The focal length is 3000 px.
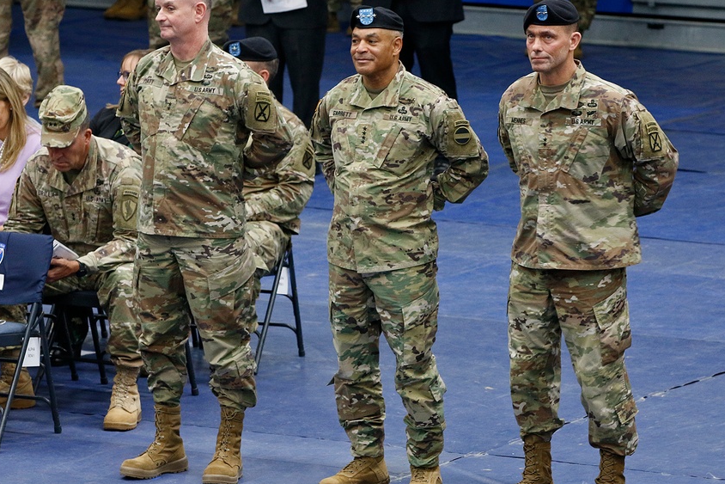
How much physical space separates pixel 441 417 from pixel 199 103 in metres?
1.56

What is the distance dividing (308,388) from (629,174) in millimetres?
3854

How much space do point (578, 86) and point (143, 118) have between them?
202 cm

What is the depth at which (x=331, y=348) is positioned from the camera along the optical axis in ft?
52.1

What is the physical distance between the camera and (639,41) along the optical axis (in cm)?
3355

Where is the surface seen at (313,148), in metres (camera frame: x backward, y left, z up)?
(-12.31, 0.20, 0.38)

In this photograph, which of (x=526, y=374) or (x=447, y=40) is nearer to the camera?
(x=526, y=374)

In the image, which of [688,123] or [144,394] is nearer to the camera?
[144,394]

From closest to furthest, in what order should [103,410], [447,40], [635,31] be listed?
[103,410] < [447,40] < [635,31]

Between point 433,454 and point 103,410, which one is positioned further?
point 103,410

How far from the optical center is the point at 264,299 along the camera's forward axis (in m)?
17.5

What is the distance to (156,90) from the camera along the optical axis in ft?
38.9

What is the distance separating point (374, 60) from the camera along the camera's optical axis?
37.0 ft

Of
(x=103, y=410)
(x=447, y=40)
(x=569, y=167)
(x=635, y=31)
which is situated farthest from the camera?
(x=635, y=31)

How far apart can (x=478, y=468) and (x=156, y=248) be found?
1.61m

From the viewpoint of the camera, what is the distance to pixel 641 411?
13549 mm

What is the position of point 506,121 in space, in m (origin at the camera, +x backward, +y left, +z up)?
(-11.20, -0.54, 0.45)

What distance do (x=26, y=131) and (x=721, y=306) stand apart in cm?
412

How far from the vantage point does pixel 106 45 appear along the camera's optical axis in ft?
109

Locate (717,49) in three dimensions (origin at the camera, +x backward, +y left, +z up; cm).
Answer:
(-3280, -388, 210)

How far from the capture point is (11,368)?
47.3 feet

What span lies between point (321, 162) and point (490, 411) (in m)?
1.93

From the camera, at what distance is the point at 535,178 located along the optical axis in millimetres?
11021
